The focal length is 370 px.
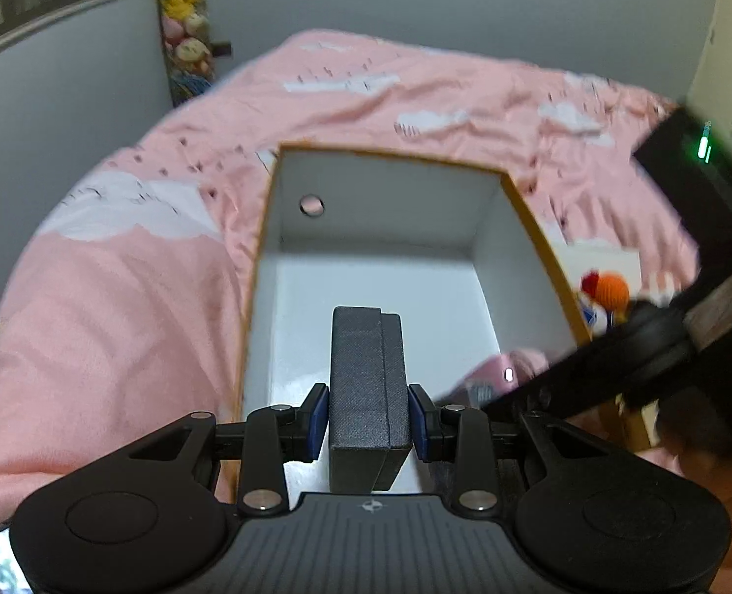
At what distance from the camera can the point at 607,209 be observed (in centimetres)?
35.6

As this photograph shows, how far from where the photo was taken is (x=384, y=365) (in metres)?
0.135

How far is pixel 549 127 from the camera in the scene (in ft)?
1.715

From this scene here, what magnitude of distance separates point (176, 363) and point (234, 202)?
0.229m

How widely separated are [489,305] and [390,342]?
0.226 m

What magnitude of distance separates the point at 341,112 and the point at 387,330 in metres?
0.495

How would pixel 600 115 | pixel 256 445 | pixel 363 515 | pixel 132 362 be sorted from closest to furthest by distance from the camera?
pixel 363 515, pixel 256 445, pixel 132 362, pixel 600 115

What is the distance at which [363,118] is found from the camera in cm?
54.2

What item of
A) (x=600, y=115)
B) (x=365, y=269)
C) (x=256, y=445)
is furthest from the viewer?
(x=600, y=115)

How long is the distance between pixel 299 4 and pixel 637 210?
1.605 metres

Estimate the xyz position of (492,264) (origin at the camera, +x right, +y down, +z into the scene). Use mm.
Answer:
(120, -31, 332)

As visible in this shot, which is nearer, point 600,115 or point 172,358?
point 172,358

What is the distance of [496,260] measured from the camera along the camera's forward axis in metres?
0.324

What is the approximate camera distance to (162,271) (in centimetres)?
24.0

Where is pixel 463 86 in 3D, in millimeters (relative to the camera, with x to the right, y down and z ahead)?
(172, -378, 559)

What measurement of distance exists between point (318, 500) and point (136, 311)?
0.194 m

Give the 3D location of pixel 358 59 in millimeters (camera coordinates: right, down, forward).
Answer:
(-19, -548, 711)

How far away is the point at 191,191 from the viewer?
34.8 cm

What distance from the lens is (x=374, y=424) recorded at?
4.70 inches

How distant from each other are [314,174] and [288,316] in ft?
0.416

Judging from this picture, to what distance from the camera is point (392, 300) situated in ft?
1.093

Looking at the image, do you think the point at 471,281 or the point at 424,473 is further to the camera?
the point at 471,281

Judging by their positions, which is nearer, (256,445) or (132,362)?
(256,445)
